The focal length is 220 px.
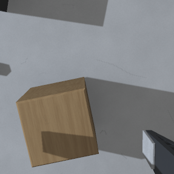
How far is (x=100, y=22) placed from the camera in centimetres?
17.4

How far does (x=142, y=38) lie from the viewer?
17.7cm

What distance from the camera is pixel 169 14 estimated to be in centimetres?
17.4

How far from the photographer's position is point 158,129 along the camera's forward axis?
0.194 metres

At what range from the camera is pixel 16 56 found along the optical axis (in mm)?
178

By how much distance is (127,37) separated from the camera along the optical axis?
0.177 meters

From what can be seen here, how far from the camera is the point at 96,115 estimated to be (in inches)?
7.49

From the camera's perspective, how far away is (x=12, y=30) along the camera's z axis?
173 mm
